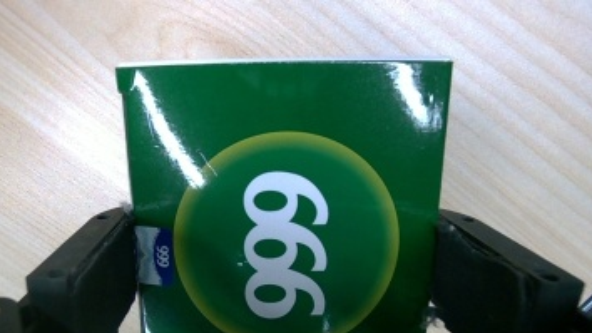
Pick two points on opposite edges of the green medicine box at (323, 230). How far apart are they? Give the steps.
Actual size: about 6.4 cm
Endpoints: (137, 230), (433, 230)
Size in the image = 433 - 137 = 296 px
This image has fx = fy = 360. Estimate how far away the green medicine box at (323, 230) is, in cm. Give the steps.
Depth = focal length * actual size / size in the image = 360 * 6.4 / 296 = 7.8 cm
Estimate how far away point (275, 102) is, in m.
0.07
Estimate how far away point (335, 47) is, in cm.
14.9
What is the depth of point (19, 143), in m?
0.16
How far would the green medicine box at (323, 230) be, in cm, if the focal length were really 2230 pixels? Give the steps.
Depth = focal length * actual size / size in the image = 2230 * 6.4 / 296 = 48.2 cm
